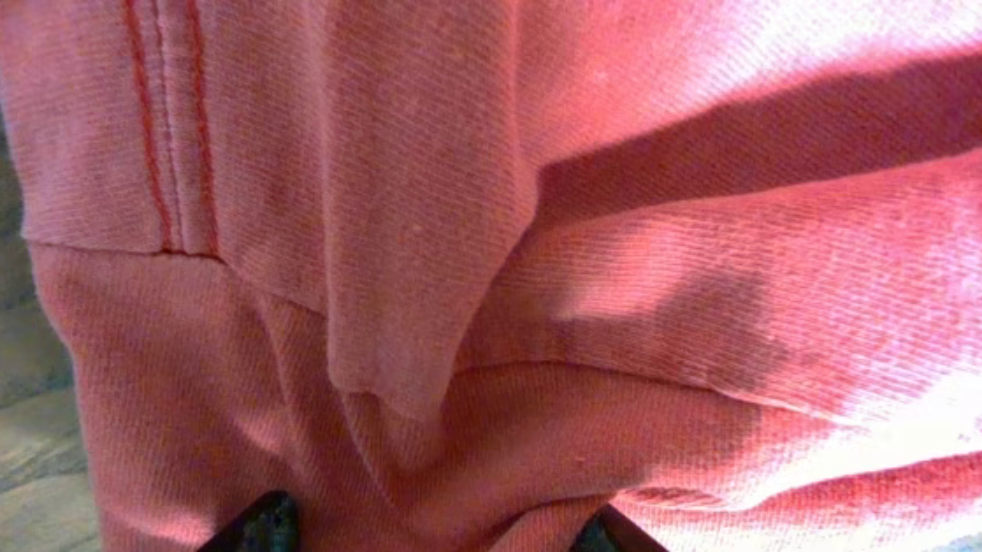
Query: Operator question: is the coral fabric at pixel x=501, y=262 to the gripper's left in this view? Write 1 for yes and 0 for no.
Result: 0
Query: Tell me the along-axis distance from the gripper's tips to the coral fabric. Answer in centimeters. Leave out the unit.
Result: 0.6
